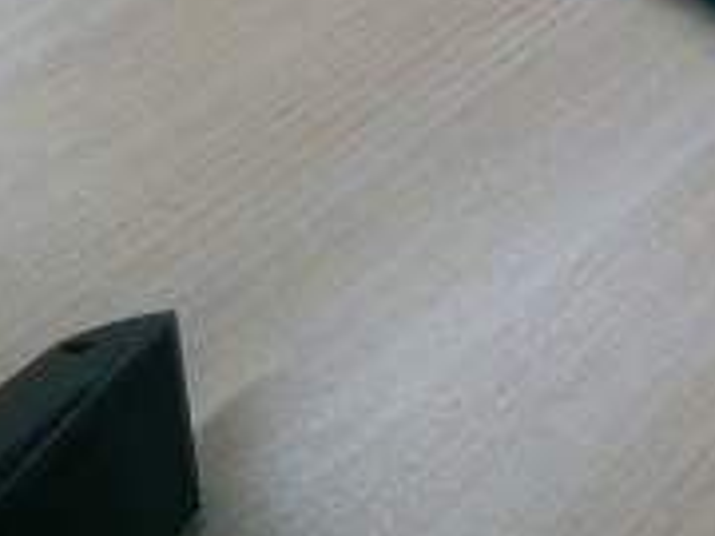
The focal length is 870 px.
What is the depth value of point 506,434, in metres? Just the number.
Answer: 0.101
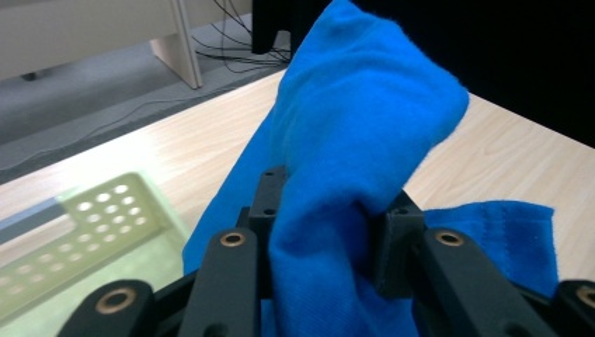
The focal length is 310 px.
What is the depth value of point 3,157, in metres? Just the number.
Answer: 1.368
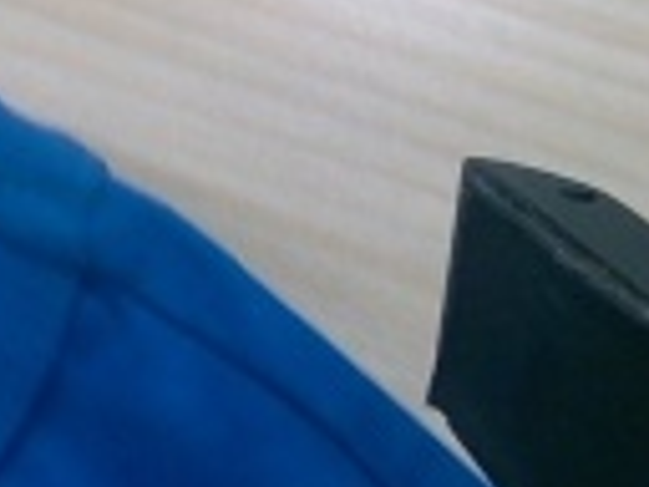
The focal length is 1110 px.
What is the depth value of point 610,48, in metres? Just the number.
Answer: 0.199
